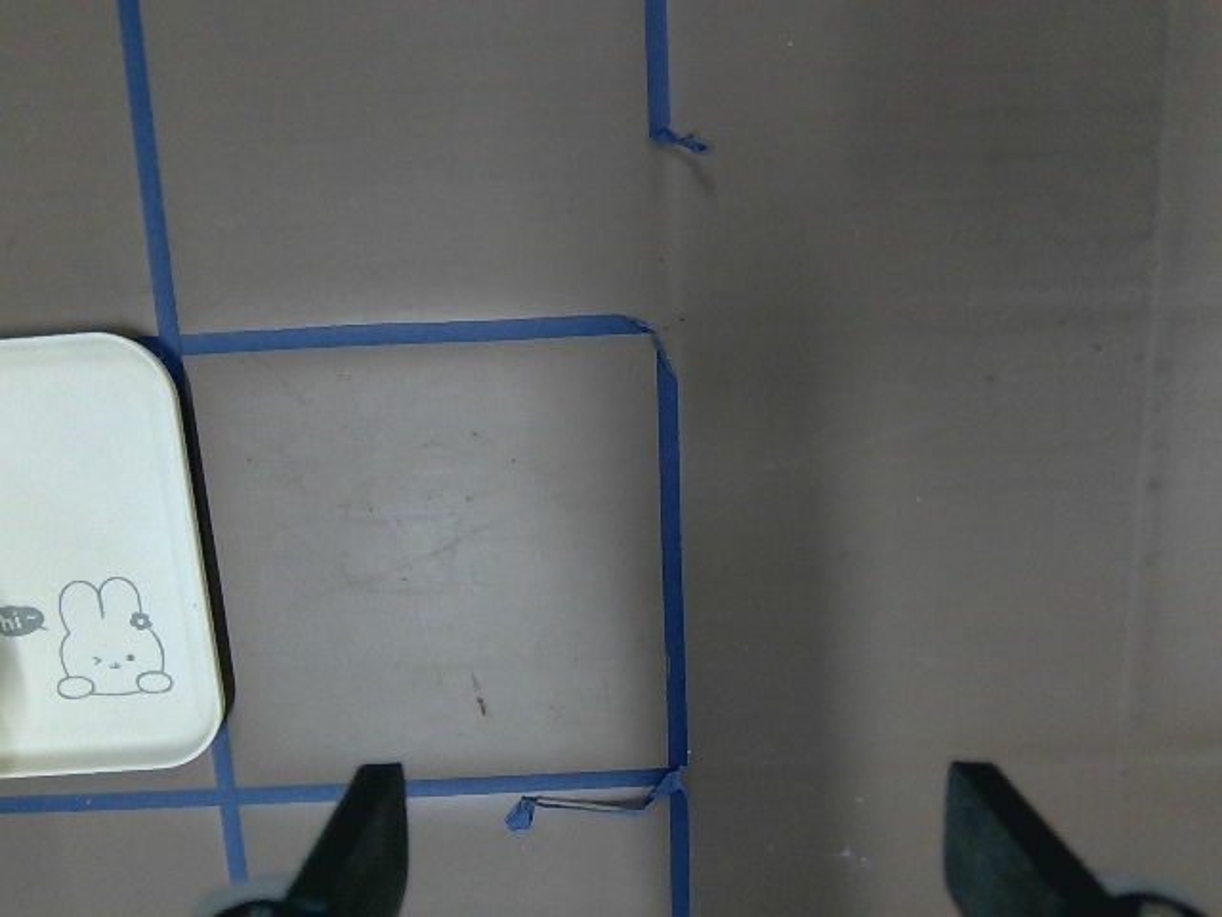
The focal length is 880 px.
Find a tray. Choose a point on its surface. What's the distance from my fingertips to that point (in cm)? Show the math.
Where the fingertips would meet: pixel (684, 779), depth ~ 16.0 cm
Tray: pixel (117, 480), depth ~ 43.6 cm
Forward = object depth - fingertip depth = 43.6 - 16.0 = 27.6 cm
Right of the fingertips ~ -26.0 cm
Down from the fingertips ~ -4.7 cm
Distance = sqrt(forward**2 + right**2 + down**2) = sqrt(27.6**2 + (-26.0)**2 + (-4.7)**2) = 38.2 cm
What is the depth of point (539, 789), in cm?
47.1
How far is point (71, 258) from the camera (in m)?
0.42
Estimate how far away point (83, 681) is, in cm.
45.6
